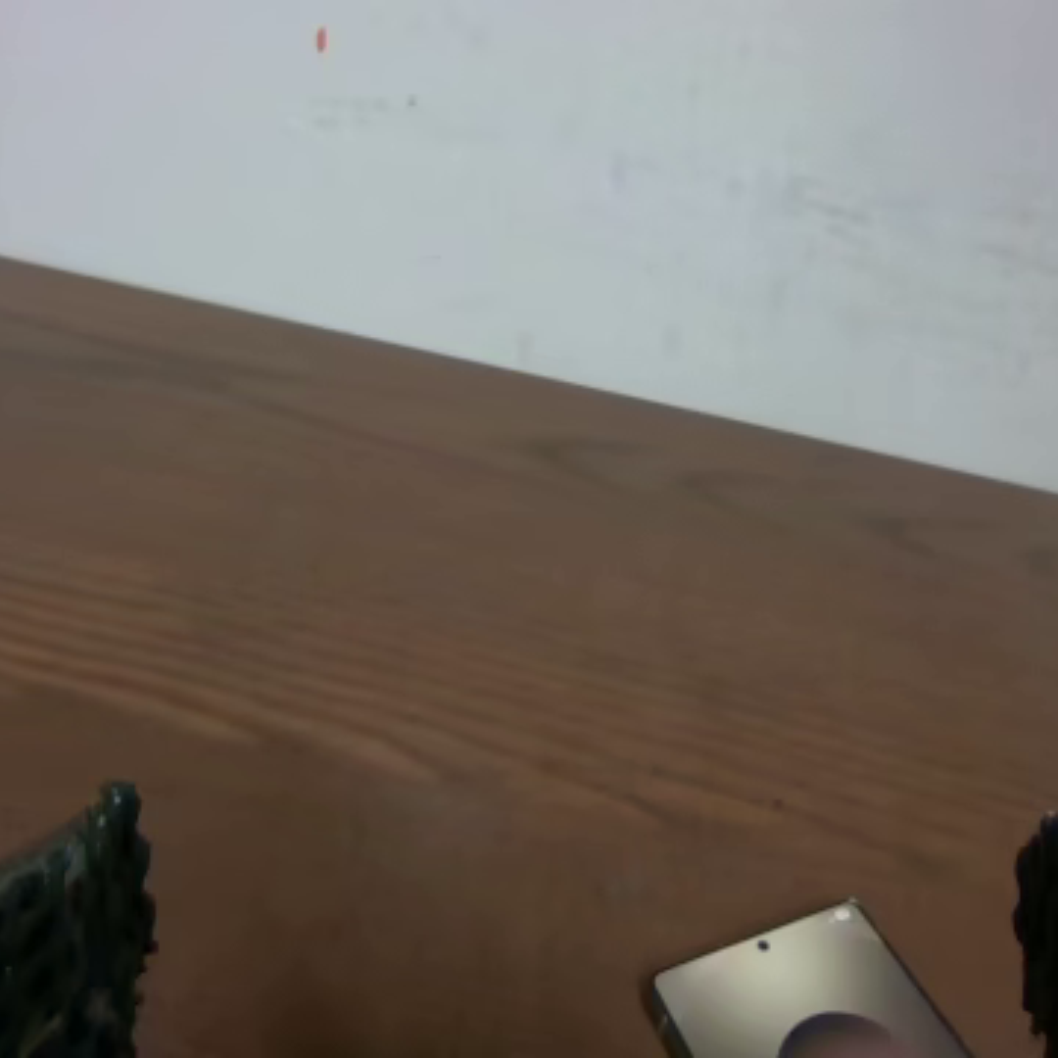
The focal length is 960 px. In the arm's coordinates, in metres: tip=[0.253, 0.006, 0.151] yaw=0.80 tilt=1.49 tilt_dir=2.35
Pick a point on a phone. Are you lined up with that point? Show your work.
Phone: pixel (803, 994)
Going straight down, the gripper lands: below the picture
Offset right in the picture ≈ 0.091 m
Offset up in the picture ≈ 0.098 m
Picture right, in the arm's axes = (cos(yaw), sin(yaw)) = (cos(0.80), sin(0.80)) = (0.697, 0.717)
Picture up, in the arm's axes = (-sin(yaw), cos(yaw)) = (-0.717, 0.697)
Move = offset right * picture right + offset up * picture up = 0.091 * (0.697, 0.717) + 0.098 * (-0.717, 0.697) = (-0.007, 0.134) m
Target = tip + move = (0.253, 0.006) + (-0.007, 0.134) = (0.246, 0.140) m
Distance to move = sqrt((-0.007)^2 + 0.134^2) = 0.134 m
Lined up (within 0.02 m)? 0.134 >= 0.02, so no
